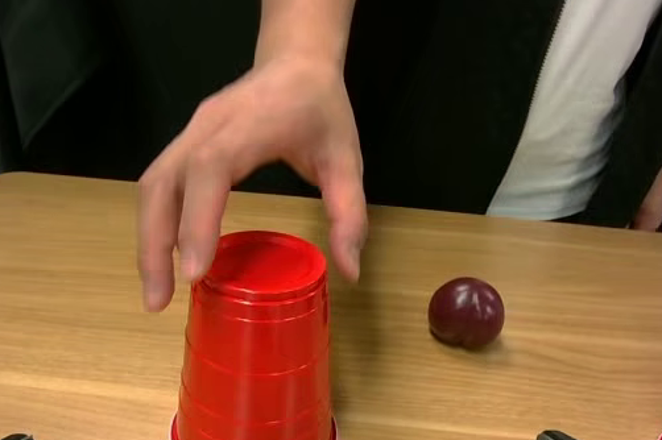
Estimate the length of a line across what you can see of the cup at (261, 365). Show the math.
Physical span ≈ 7.0 cm
Edge pixels: (183, 365), (327, 365)
Span in the image = 327 - 183 = 144 px
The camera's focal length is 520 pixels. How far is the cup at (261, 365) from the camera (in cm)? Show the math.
Depth = focal length × physical span / span in the image = 520 × 7.0 / 144 = 25.3 cm
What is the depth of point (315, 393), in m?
0.253
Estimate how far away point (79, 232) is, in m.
0.501
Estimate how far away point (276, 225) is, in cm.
54.3
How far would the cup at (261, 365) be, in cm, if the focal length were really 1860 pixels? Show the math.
Depth = focal length × physical span / span in the image = 1860 × 7.0 / 144 = 90.4 cm
